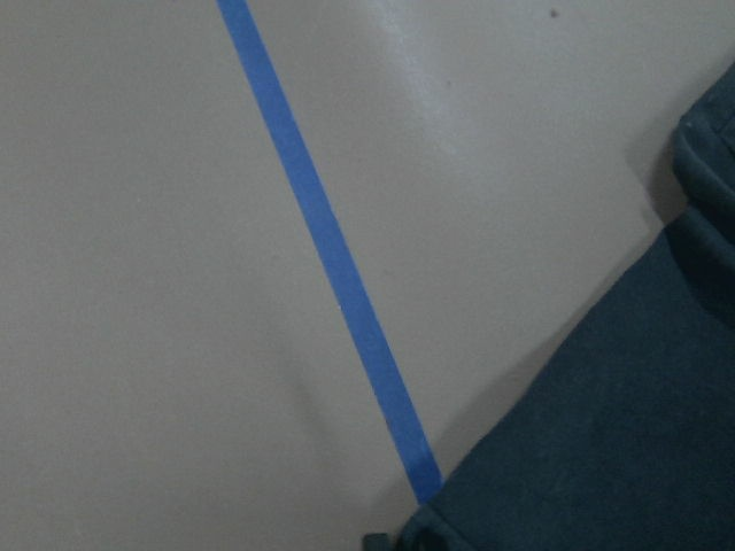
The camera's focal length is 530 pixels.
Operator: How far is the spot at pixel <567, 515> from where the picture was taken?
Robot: 16.6 cm
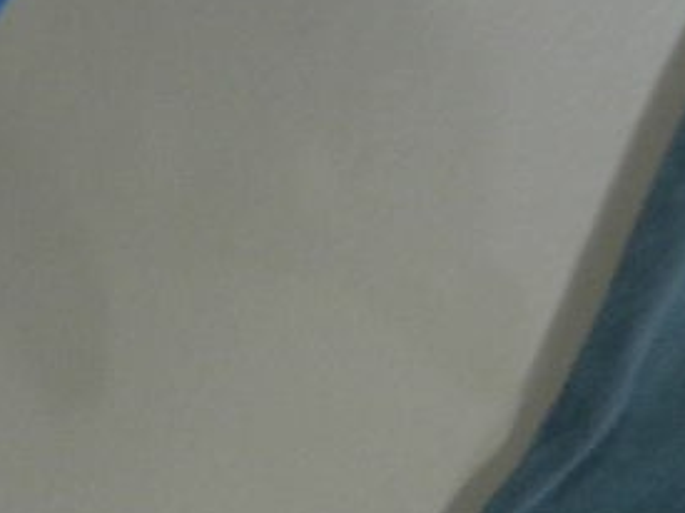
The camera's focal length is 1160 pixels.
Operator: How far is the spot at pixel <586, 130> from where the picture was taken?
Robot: 20.3 cm
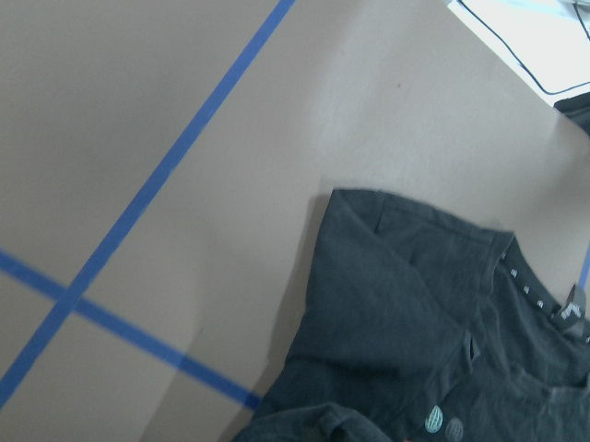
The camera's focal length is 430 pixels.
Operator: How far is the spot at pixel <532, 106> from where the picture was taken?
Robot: 45.3 cm
